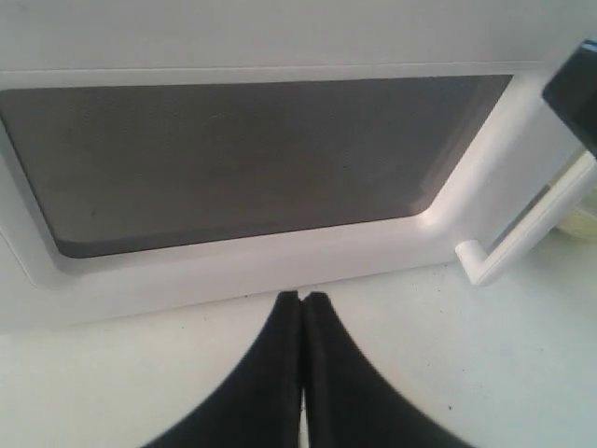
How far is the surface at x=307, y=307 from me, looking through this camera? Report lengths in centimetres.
About 10.6 cm from the camera.

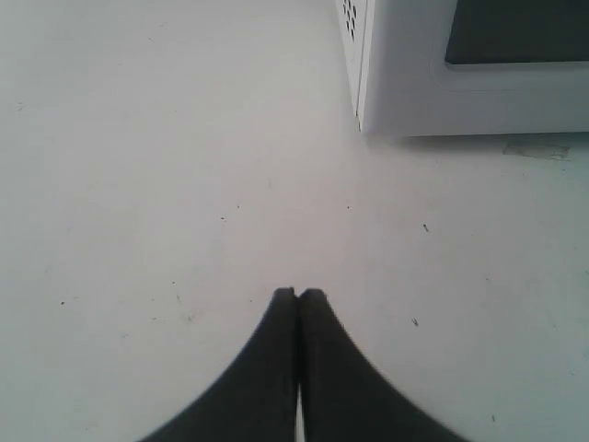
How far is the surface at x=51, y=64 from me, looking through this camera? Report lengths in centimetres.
About 48.9 cm from the camera.

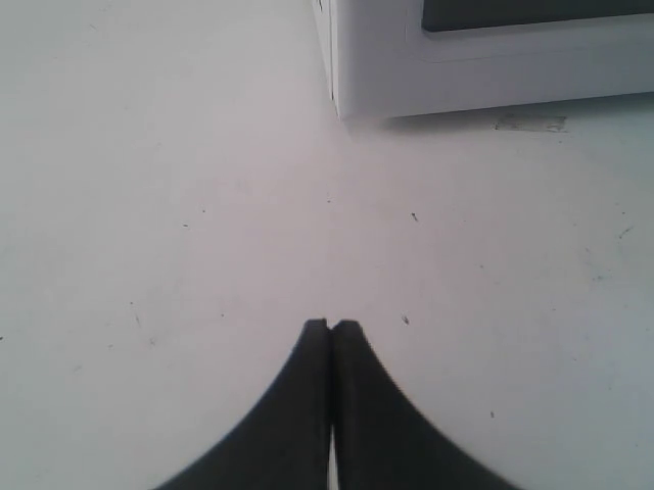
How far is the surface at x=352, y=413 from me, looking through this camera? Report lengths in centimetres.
About 7.8 cm from the camera.

